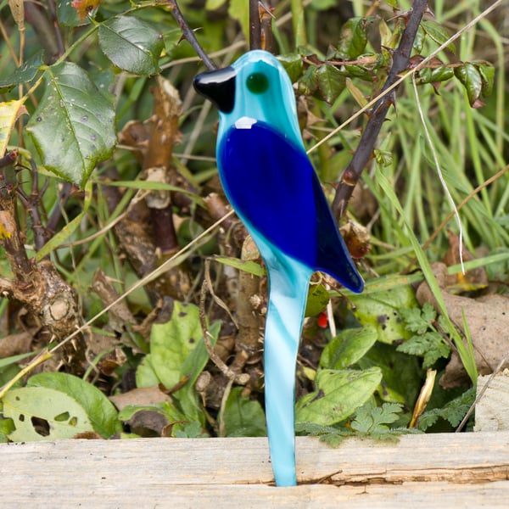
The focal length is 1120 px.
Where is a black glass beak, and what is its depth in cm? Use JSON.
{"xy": [218, 87], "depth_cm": 46.8}
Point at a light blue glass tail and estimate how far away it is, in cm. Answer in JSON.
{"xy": [282, 361], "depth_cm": 51.1}
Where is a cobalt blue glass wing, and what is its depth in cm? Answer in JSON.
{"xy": [283, 199], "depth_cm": 49.3}
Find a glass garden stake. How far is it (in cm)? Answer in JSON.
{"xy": [276, 220], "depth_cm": 49.6}
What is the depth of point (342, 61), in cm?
57.4
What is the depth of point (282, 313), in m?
0.512
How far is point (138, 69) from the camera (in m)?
0.552
